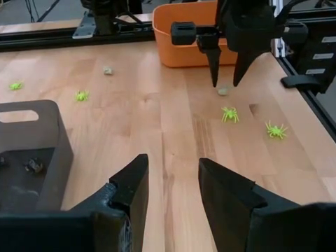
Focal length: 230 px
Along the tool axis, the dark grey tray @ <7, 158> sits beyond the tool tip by 19.0 centimetres.
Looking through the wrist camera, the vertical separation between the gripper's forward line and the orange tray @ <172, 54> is 3.9 centimetres up.
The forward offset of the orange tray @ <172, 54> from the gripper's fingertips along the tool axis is 36.0 centimetres.
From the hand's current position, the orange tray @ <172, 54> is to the right.
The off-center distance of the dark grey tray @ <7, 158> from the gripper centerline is 21.5 centimetres to the left.
